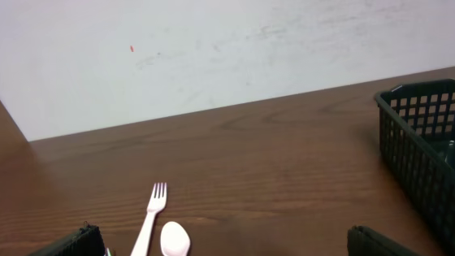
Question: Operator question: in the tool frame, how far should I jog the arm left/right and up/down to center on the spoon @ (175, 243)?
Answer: 5.3 centimetres left, then 15.9 centimetres down

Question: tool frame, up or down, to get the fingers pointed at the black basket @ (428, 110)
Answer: Down

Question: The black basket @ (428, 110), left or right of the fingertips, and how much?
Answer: 27.2 centimetres right

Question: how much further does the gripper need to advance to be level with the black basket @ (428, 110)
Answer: 26.0 centimetres

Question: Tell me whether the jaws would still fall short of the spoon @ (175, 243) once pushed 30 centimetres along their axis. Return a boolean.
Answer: False

